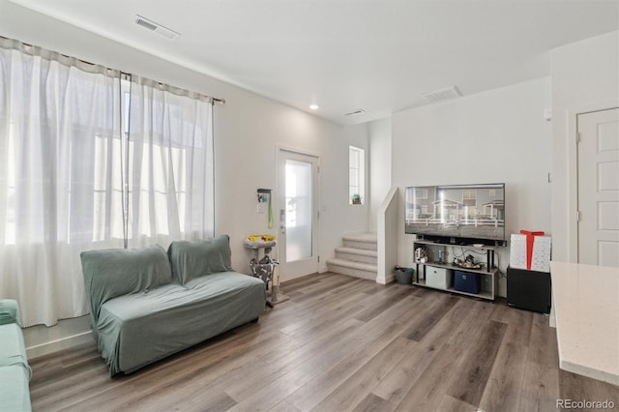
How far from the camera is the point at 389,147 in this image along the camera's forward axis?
21.3ft

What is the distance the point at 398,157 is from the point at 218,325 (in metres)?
3.89

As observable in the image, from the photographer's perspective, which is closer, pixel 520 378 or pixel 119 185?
pixel 520 378

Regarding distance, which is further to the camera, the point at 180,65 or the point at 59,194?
the point at 180,65

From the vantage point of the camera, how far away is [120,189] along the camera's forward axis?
278 centimetres

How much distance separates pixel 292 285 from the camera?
175 inches

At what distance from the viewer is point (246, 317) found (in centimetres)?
290

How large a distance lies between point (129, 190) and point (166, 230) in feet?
1.87

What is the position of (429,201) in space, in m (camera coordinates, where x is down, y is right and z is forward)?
(-0.07, 1.84, 4.31)

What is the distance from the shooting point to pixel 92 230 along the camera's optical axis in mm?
2619

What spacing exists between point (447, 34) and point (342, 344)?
10.1 feet

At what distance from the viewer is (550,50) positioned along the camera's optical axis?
3.00 m

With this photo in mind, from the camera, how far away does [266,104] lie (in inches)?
168

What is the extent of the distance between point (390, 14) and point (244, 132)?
2.32 metres

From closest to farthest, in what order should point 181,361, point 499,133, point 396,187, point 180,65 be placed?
1. point 181,361
2. point 180,65
3. point 499,133
4. point 396,187

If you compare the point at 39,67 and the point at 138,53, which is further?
the point at 138,53

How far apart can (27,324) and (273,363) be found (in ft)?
6.74

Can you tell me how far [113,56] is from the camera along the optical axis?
2807 mm

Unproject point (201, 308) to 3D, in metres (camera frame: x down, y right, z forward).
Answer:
(0.91, -0.97, 2.53)

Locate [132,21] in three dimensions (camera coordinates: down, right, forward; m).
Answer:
(-1.65, -1.59, 2.52)

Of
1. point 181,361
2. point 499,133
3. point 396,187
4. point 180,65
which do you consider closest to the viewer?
point 181,361

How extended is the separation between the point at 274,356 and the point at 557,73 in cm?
403

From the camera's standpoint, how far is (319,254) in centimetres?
521
